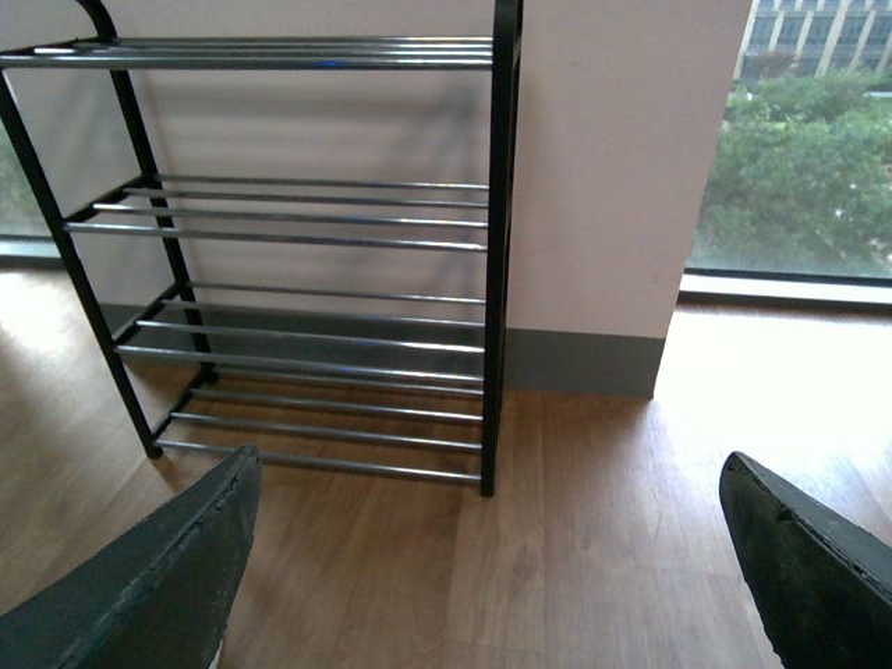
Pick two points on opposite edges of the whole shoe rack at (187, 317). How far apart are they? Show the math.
Physical size ~ 48.2 cm
Opposite edges: (47, 224), (508, 248)
Apparent size = sqrt((508 - 47)**2 + (248 - 224)**2) = 462 px
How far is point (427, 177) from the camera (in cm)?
70.1
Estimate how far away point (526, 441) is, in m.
0.81
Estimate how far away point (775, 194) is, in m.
1.10
